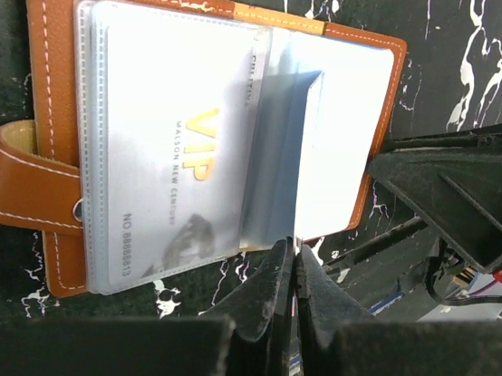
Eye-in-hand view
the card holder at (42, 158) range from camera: 4 inches
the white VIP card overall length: 4 inches
